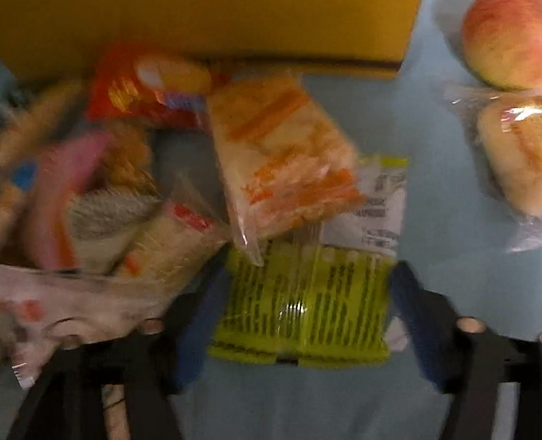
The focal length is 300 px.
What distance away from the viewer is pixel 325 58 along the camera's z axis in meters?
0.142

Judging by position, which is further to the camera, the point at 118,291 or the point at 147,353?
the point at 118,291

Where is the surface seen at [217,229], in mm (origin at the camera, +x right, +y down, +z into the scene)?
(-22, 4, 122)

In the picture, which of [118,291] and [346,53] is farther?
[346,53]

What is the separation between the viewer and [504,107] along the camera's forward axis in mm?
120

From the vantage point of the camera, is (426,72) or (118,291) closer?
(118,291)

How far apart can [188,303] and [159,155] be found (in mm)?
100

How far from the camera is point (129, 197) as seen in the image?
0.390 ft

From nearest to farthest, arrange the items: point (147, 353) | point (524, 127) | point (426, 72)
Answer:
1. point (147, 353)
2. point (524, 127)
3. point (426, 72)

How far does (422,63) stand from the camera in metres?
0.152

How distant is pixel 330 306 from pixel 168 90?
122 millimetres

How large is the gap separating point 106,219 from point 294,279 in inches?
3.13

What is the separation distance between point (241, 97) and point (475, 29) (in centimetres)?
15.0

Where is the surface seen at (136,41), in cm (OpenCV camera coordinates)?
(-8.2, -9.9, 13.9)

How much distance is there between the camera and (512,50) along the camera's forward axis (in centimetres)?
10.3

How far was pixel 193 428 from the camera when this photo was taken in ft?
0.398

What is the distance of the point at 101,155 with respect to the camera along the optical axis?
0.411 feet

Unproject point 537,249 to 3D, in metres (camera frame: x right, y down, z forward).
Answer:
(0.141, 0.020, 0.114)

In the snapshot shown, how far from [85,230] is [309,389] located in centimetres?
11.7

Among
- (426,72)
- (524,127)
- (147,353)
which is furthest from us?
(426,72)

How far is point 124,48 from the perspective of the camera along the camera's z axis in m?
0.137

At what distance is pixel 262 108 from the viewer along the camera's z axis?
12.0 cm

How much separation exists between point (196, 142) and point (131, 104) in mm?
45
